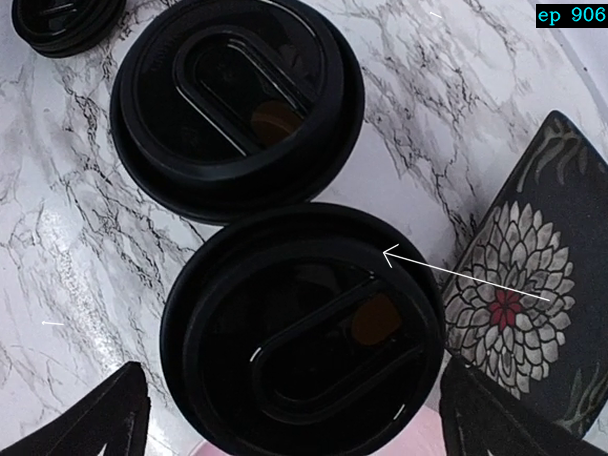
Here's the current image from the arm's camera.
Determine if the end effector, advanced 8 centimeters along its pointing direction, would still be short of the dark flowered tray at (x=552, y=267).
Yes

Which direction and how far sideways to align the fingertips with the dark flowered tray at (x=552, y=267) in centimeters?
18.6 centimeters to the right, roughly.

